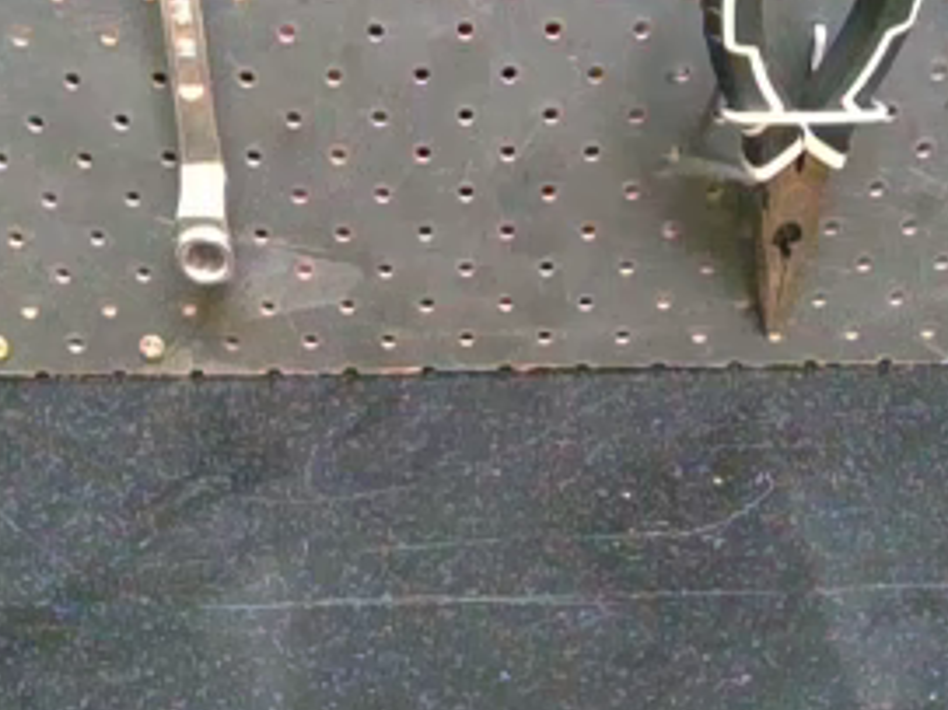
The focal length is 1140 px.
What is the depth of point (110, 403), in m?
0.370
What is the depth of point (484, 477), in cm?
33.9
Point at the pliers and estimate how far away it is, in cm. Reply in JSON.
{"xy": [799, 92], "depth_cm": 33.9}
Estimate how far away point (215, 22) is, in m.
0.329
